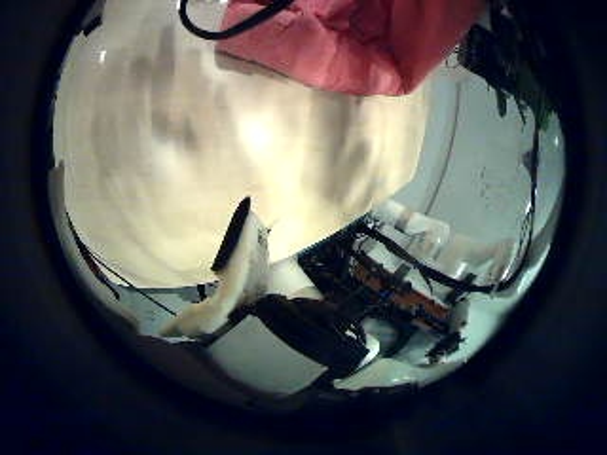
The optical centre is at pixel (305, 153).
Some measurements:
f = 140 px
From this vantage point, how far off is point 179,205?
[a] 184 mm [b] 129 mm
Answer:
b
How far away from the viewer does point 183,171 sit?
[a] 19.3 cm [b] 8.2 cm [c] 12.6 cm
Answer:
c
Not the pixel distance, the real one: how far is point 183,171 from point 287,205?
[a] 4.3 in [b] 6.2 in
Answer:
b
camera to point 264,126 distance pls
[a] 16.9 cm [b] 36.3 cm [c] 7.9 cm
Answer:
a
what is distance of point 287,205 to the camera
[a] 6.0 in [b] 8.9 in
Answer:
b
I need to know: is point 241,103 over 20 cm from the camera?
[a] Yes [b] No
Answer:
b
